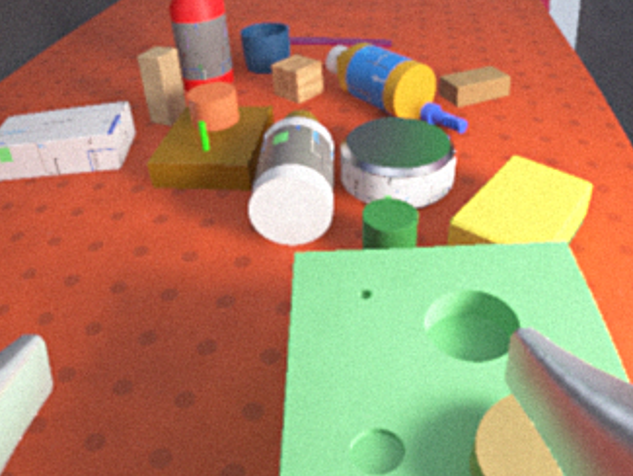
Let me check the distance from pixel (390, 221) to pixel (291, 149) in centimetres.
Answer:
about 8cm
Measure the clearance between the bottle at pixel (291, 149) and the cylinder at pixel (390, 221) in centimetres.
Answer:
about 2cm
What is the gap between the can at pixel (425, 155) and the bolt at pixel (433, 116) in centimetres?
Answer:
about 4cm
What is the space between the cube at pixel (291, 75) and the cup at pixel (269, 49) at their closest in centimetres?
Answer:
about 4cm
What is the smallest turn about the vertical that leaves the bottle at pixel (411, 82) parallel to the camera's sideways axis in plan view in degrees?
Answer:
about 54 degrees
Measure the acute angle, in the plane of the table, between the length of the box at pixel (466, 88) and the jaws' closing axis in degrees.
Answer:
about 19 degrees
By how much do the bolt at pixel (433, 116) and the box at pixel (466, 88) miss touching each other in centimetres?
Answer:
about 3cm
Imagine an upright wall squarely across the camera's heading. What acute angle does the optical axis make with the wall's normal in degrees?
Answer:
about 39 degrees
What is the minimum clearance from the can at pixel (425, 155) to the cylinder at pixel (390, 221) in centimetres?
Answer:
about 2cm
